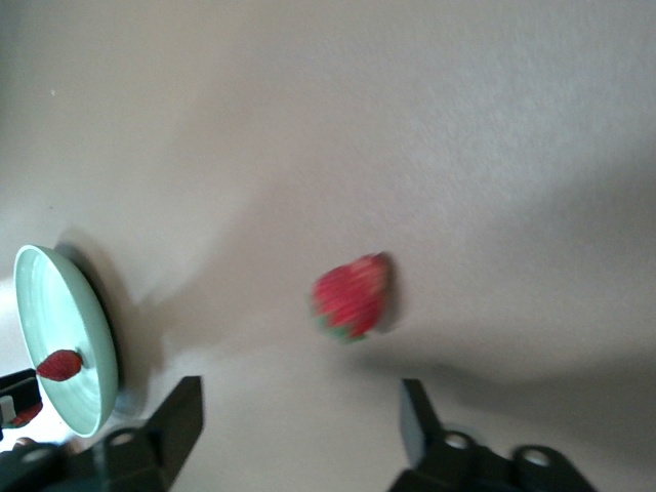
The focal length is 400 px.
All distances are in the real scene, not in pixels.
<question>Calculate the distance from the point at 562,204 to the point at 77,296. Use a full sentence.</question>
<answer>distance from the point at 562,204 to the point at 77,296 is roughly 0.36 m</answer>
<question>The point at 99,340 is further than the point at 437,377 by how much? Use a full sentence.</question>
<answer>From the camera, the point at 99,340 is more distant than the point at 437,377 by 0.17 m.</answer>
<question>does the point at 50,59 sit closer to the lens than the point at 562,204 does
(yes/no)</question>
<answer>No.</answer>
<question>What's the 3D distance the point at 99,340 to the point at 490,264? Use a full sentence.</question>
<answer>As the crow flies, the point at 99,340 to the point at 490,264 is 0.33 m.</answer>
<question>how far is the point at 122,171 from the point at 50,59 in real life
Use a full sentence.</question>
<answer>A string stretched from the point at 50,59 to the point at 122,171 would measure 0.13 m.</answer>
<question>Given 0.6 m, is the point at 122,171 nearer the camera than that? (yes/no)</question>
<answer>Yes.</answer>
